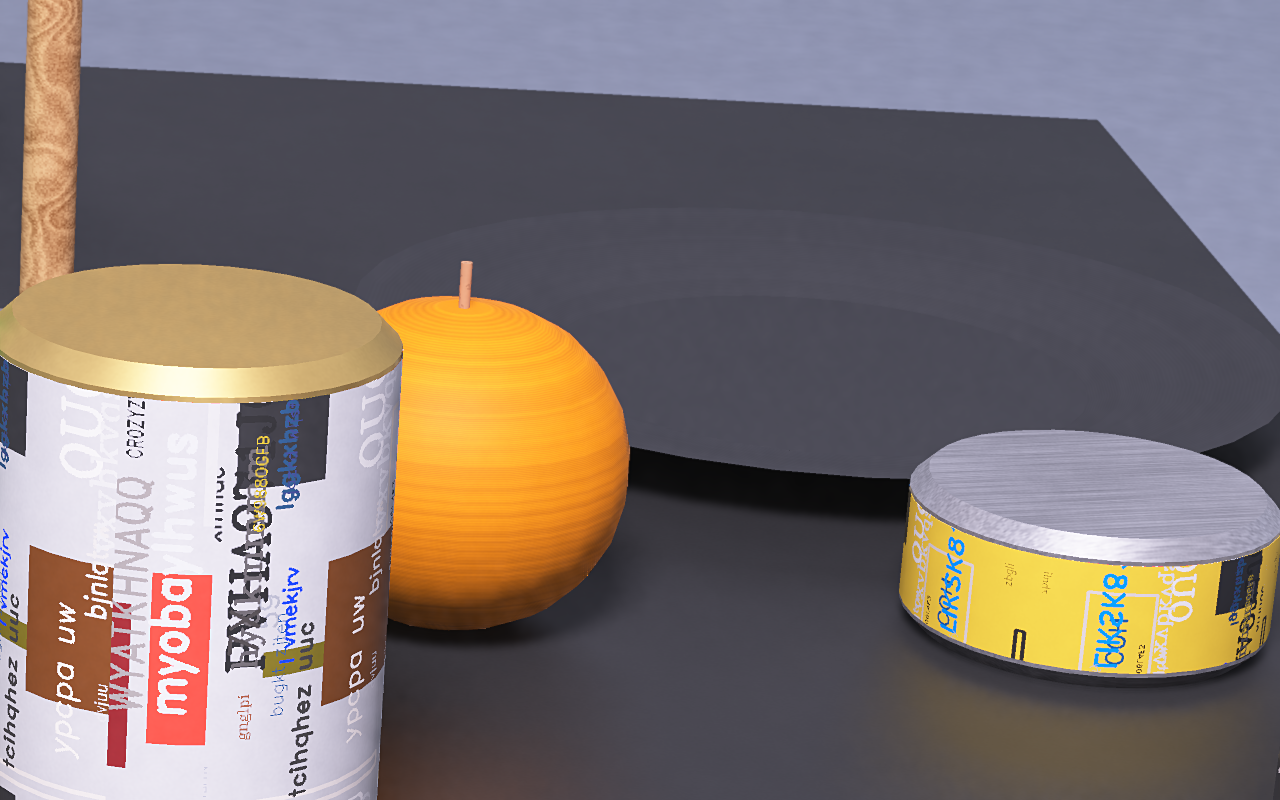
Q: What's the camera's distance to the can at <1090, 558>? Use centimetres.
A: 85.6
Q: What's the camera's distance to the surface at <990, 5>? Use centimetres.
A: 523.5
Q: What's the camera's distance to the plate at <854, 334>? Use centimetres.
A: 110.9
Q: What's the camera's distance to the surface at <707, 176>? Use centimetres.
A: 129.1
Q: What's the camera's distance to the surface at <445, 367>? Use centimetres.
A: 83.9
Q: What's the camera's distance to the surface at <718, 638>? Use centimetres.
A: 88.0
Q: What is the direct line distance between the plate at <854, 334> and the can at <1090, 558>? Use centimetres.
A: 26.2
